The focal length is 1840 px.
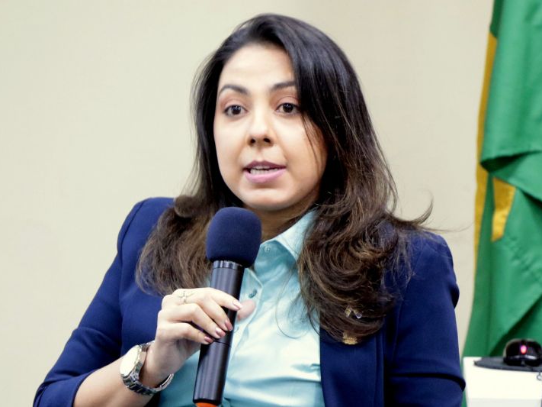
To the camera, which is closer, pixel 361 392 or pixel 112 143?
pixel 361 392

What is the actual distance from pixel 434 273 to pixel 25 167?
314cm

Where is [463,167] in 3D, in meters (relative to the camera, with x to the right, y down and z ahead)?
(0.73, -0.14, 6.99)

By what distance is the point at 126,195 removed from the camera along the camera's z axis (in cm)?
654

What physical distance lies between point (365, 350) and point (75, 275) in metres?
3.25

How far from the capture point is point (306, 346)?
3.32 meters

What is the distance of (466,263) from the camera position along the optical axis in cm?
697

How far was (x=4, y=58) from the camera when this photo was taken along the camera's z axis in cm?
645

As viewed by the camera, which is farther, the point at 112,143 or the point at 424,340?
the point at 112,143

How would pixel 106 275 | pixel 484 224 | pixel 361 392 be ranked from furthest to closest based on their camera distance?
pixel 484 224 > pixel 106 275 > pixel 361 392

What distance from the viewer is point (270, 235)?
3.74 metres

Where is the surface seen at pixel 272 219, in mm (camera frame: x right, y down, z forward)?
(3, 32, 3730)

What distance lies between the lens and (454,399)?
3.33m

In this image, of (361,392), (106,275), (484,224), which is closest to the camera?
(361,392)

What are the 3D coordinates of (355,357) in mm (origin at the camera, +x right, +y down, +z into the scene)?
(151, 274, 3281)

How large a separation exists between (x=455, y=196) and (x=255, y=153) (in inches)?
143

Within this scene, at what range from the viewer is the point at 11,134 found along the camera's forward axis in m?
6.43

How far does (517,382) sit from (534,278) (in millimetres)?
1941

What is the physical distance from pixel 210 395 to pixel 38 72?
13.8ft

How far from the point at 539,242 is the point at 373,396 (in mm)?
2517

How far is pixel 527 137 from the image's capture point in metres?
5.84

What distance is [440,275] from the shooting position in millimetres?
3534
